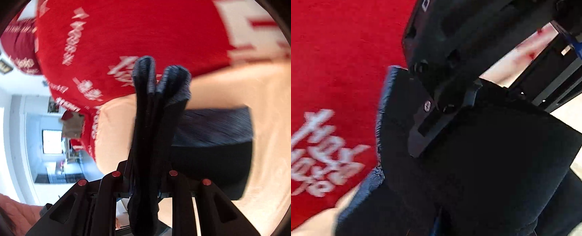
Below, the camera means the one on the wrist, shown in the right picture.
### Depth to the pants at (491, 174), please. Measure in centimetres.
About 8.4cm from the camera.

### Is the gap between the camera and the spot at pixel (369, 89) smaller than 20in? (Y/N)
Y

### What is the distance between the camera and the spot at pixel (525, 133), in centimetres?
The depth is 7.8cm.

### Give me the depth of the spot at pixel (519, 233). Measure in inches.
The spot at pixel (519, 233) sits about 3.0in away.

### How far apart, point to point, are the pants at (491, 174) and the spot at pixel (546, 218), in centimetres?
About 10.7cm, straight-line.

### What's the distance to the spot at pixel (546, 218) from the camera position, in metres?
It's about 0.142m away.

